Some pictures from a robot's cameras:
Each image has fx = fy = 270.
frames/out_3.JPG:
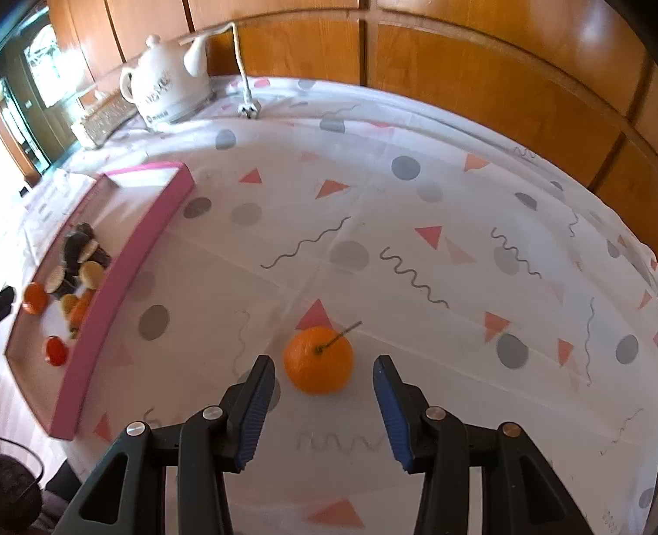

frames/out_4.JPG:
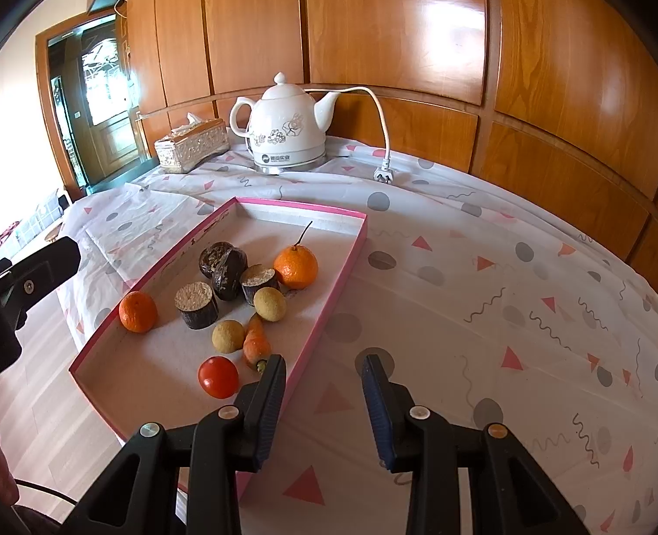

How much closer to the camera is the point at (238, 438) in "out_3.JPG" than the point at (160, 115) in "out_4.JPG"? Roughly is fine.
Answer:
32 in
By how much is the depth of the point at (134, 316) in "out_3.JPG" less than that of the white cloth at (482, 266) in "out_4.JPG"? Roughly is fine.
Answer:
4 in
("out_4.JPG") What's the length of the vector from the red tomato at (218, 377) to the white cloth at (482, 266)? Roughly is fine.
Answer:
12 in
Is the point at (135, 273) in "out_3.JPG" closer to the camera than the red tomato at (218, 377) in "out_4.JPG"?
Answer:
no
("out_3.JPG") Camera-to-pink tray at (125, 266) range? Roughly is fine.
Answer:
7 in
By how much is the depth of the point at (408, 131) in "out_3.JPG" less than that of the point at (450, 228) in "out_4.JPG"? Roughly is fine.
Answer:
3 in
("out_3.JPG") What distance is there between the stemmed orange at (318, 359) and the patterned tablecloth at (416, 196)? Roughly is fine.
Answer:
7 in
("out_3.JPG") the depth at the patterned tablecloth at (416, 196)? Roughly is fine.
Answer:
10 in
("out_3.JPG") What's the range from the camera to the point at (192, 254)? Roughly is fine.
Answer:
8 in
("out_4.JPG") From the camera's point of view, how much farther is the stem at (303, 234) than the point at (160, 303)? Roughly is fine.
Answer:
3 in
